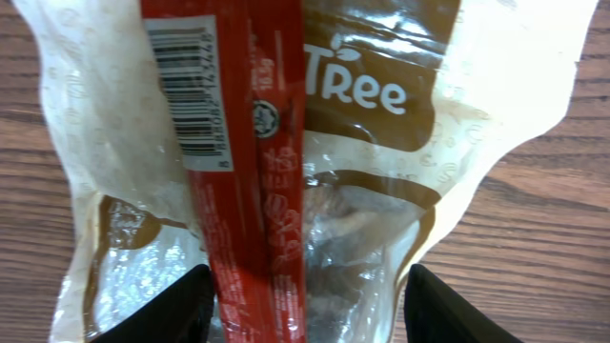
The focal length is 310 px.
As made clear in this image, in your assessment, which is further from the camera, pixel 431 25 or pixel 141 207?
pixel 141 207

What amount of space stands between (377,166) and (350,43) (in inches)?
1.56

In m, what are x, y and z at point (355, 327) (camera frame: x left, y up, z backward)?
(-0.020, -0.063, -0.126)

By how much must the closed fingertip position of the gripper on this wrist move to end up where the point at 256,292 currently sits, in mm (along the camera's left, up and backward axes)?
(14, -3, 2)

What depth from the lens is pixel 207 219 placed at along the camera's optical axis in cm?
8.6

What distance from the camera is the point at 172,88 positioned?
74mm

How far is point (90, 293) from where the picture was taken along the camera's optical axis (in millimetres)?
124

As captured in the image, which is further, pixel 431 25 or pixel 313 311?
pixel 313 311

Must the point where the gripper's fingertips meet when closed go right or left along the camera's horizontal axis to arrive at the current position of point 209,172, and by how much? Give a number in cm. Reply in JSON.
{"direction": "left", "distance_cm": 2.4}

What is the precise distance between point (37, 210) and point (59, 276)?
0.033m

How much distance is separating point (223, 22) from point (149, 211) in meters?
0.078

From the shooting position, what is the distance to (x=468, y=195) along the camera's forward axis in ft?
0.375

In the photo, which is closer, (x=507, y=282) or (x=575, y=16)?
(x=575, y=16)

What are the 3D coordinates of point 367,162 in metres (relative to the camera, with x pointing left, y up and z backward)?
(-0.020, 0.003, -0.103)

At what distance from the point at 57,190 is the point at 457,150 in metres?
0.145

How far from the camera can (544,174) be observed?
114mm

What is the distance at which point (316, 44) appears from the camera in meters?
0.090

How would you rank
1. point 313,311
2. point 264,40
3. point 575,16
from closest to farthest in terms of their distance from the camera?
1. point 264,40
2. point 575,16
3. point 313,311

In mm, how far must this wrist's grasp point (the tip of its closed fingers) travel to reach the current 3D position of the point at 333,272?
25

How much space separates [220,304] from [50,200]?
80 millimetres

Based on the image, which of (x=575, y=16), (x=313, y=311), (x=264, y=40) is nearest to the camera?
(x=264, y=40)

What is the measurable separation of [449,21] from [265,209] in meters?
0.077

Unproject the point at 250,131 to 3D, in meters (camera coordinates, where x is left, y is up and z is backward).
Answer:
(0.014, 0.010, -0.077)

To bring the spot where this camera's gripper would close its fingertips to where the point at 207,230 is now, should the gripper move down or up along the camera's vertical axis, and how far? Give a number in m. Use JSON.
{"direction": "up", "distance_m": 0.017}

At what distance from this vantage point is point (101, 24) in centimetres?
8.9

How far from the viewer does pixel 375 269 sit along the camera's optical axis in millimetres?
119

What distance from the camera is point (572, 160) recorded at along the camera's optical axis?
11.2 cm
